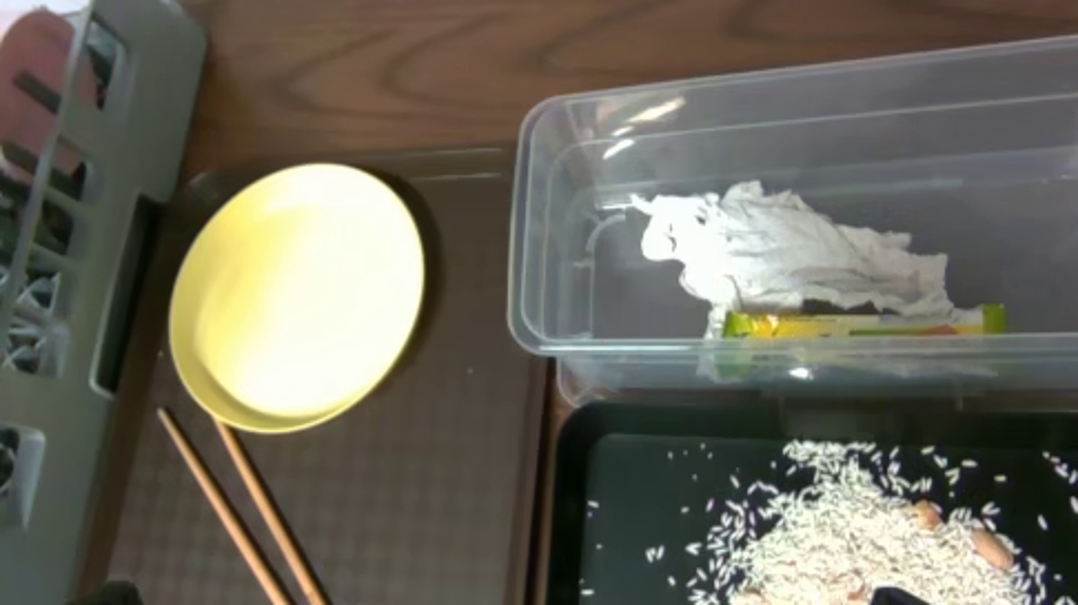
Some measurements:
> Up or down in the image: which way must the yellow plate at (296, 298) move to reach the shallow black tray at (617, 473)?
down
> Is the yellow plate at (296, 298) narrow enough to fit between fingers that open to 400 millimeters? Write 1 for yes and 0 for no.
1
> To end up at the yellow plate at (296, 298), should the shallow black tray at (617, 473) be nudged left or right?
left
